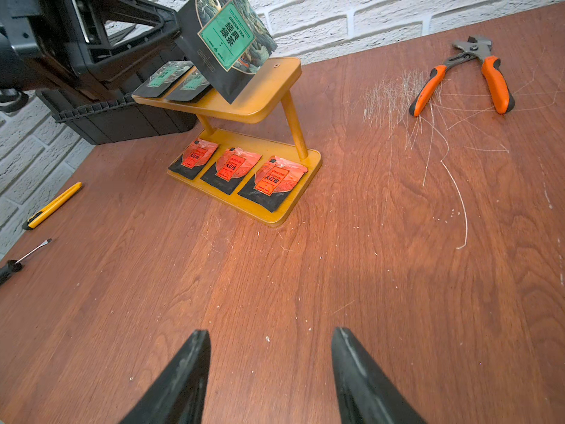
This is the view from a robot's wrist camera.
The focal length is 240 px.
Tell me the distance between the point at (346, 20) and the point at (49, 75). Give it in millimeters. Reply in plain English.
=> Around 517 mm, point to point.
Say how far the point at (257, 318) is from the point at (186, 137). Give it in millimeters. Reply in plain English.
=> Best guess: 428 mm.
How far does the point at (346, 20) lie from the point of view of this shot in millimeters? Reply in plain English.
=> Looks like 487 mm.
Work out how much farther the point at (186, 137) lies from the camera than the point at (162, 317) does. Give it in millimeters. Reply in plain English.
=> Estimated 233 mm.
